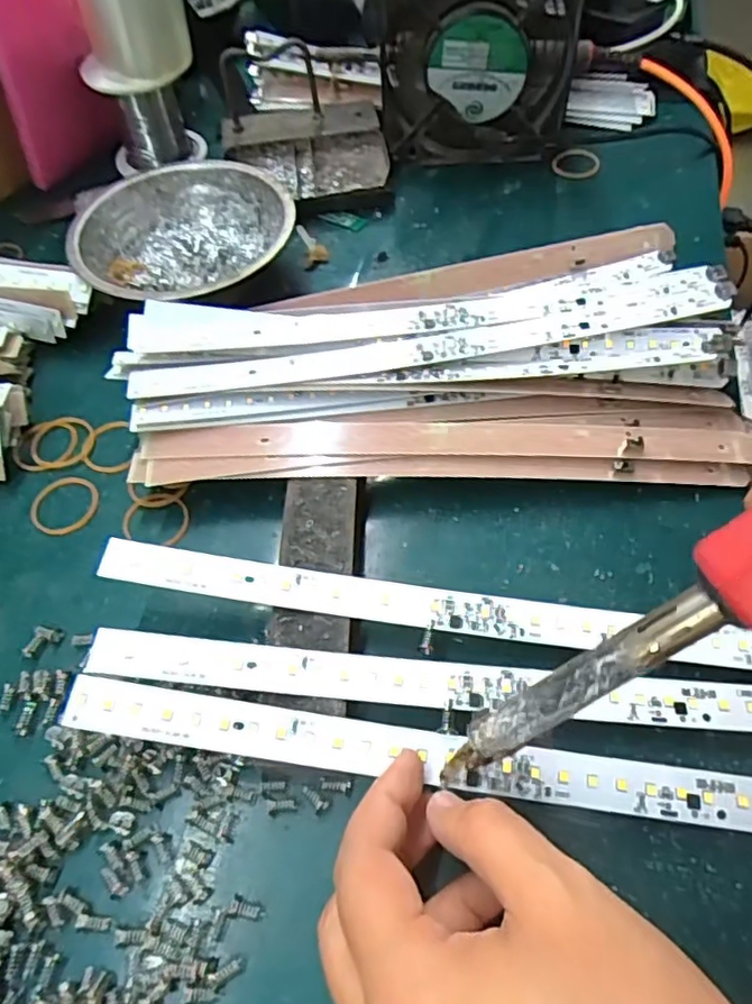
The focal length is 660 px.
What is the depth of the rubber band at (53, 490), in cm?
31.9
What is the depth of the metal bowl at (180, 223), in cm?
39.3
